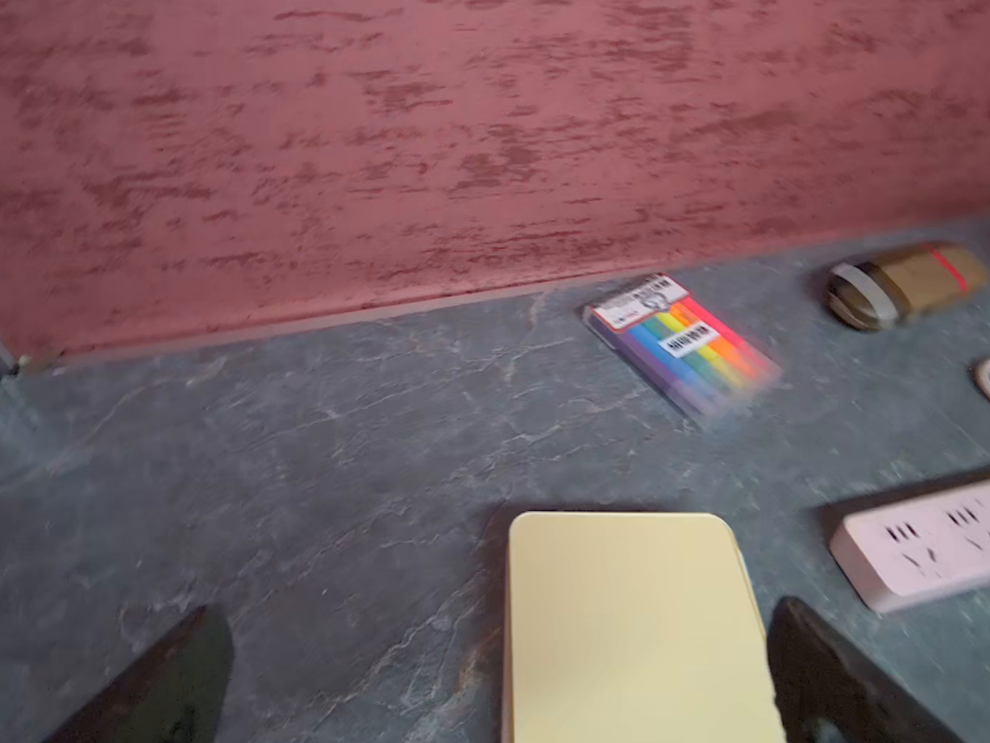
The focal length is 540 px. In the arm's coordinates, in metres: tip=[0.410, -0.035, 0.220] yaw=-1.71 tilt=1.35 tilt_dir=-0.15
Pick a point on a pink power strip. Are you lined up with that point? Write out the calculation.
Pink power strip: pixel (918, 550)
Going straight down, the gripper lands: below the image
Error right in the image ≈ 0.241 m
Error up in the image ≈ 0.115 m
Image right, in the arm's axes = (cos(yaw), sin(yaw)) = (cos(-1.71), sin(-1.71)) = (-0.139, -0.990)
Image up, in the arm's axes = (-sin(yaw), cos(yaw)) = (0.990, -0.139)
Move = error right × image right + error up × image up = 0.241 × (-0.139, -0.990) + 0.115 × (0.990, -0.139) = (0.080, -0.255) m
Goal = tip + move = (0.410, -0.035) + (0.080, -0.255) = (0.490, -0.290) m
Distance to move = √(0.080² + (-0.255)²) = 0.267 m
Lined up (within 0.02 m)? 0.267 ≥ 0.02, so no
